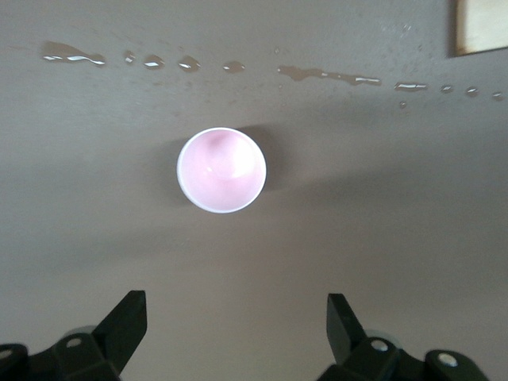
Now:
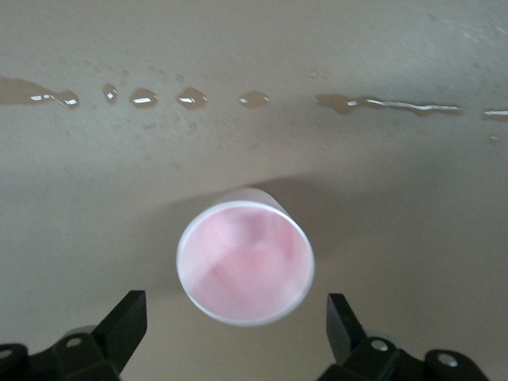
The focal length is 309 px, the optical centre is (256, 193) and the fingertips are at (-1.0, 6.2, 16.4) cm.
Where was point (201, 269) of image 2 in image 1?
[193, 180]
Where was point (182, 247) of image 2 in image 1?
[180, 161]
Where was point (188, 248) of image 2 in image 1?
[184, 162]
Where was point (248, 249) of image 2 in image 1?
[226, 177]
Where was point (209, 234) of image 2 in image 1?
[199, 159]
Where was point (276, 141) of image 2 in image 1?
[249, 99]
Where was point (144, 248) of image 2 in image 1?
[150, 176]
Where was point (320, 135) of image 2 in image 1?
[280, 95]
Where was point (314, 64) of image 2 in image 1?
[277, 44]
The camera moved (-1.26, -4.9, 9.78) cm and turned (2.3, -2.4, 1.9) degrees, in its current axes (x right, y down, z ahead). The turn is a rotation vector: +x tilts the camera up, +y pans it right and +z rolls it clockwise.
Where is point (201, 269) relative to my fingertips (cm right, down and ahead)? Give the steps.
In image 1: (193, 180)
Lens distortion: small
With the camera's turn undone = (193, 180) rotated by (-2.3, 2.4, -1.9) degrees = (206, 194)
Shift in y = 194 - 269 = -75 px
Pixels from centre = 194 - 193 = 1 px
Depth = (focal length · move down - pixels from centre · move ahead) / shift = (309 · (-4.9) - 1 · 9.78) / (-75) = (-1514.1 - 9.78) / (-75) = -1523.88 / (-75) = 20.3 cm
Right of the camera = (x - centre x) · depth / focal length = (201 - 256) · 20.3 / 309 = -3.6 cm
Down from the camera = (y - centre y) · depth / focal length = (269 - 193) · 20.3 / 309 = 5.0 cm
Offset = (right, down, depth) - fingertips = (-3.6, 5.0, 20.3) - (-1.0, 6.2, 16.4) = (-2.6, -1.2, 3.9) cm
Between the fingers? no
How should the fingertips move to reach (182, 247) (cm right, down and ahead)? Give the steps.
In image 1: (180, 161)
Lens distortion: small
With the camera's turn undone = (180, 161) rotated by (-2.3, 2.4, -1.9) degrees = (193, 176)
Shift in y = 176 - 247 = -71 px
Pixels from centre = 176 - 193 = -17 px
Depth = (focal length · move down - pixels from centre · move ahead) / shift = (309 · (-4.9) - (-17) · 9.78) / (-71) = (-1514.1 - (-166.26)) / (-71) = -1347.84 / (-71) = 19.0 cm
Right of the camera = (x - centre x) · depth / focal length = (182 - 256) · 19.0 / 309 = -4.6 cm
Down from the camera = (y - centre y) · depth / focal length = (247 - 193) · 19.0 / 309 = 3.3 cm
Offset = (right, down, depth) - fingertips = (-4.6, 3.3, 19.0) - (-1.0, 6.2, 16.4) = (-3.6, -2.9, 2.6) cm
Between the fingers? no
